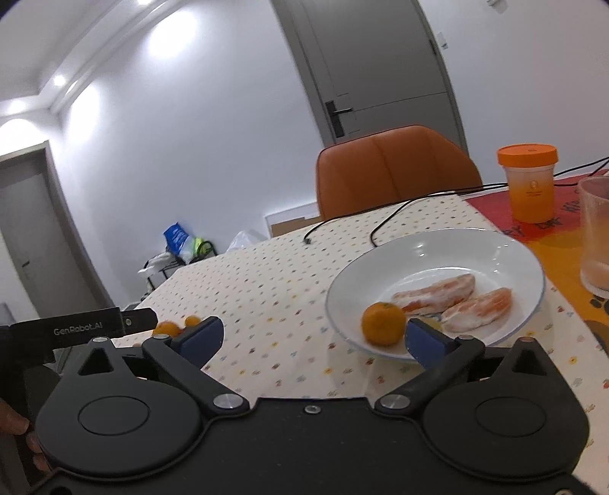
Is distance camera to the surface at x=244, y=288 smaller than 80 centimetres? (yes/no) Yes
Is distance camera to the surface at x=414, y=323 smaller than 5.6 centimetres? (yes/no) No
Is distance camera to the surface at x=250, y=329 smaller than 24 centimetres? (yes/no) No
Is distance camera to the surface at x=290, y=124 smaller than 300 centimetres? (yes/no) Yes
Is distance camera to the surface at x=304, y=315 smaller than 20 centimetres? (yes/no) No
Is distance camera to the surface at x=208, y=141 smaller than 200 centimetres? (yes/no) Yes
